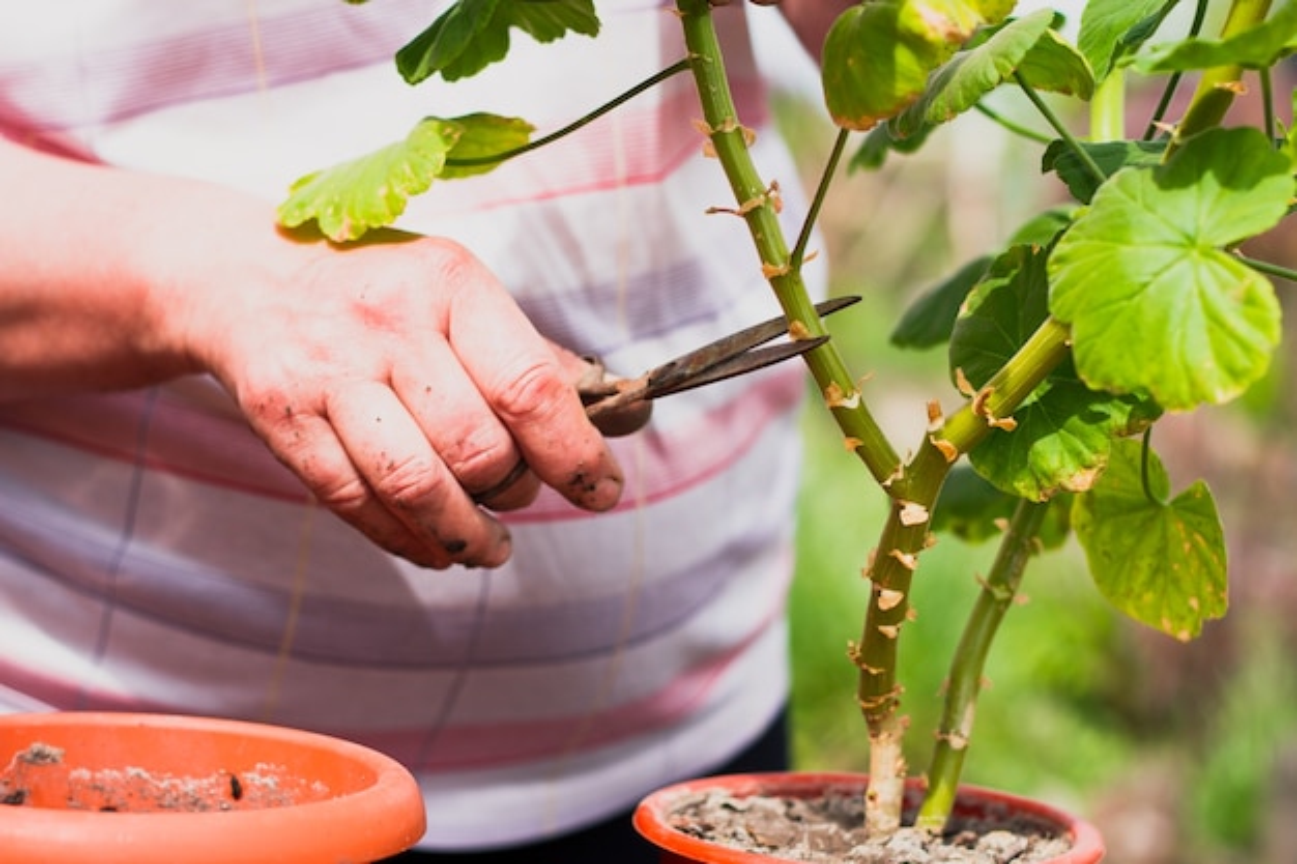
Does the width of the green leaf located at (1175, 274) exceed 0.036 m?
Yes
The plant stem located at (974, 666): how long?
0.129 m
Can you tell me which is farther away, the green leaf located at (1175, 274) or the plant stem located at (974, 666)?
The plant stem
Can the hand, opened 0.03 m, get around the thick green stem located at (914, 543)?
Yes
